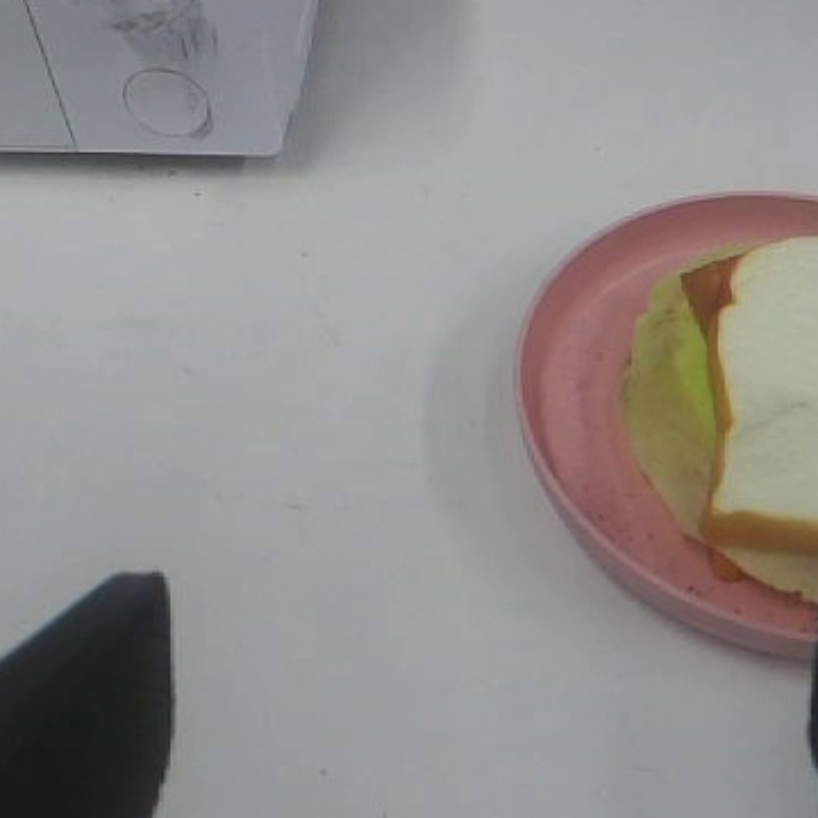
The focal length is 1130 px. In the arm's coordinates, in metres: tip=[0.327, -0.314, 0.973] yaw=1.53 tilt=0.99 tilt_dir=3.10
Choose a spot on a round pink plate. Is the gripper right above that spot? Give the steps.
Round pink plate: pixel (553, 391)
Going straight down, the gripper lands: below the image
Offset right in the image ≈ 0.030 m
Offset up in the image ≈ 0.202 m
Image right, in the arm's axes = (cos(yaw), sin(yaw)) = (cos(1.53), sin(1.53)) = (0.041, 0.999)
Image up, in the arm's axes = (-sin(yaw), cos(yaw)) = (-0.999, 0.041)
Move = offset right · image right + offset up · image up = 0.030 · (0.041, 0.999) + 0.202 · (-0.999, 0.041) = (-0.201, 0.038) m
Goal = tip + move = (0.327, -0.314) + (-0.201, 0.038) = (0.126, -0.276) m
Distance to move = √((-0.201)² + 0.038²) = 0.205 m
Lined up (within 0.02 m)? 0.205 ≥ 0.02, so no
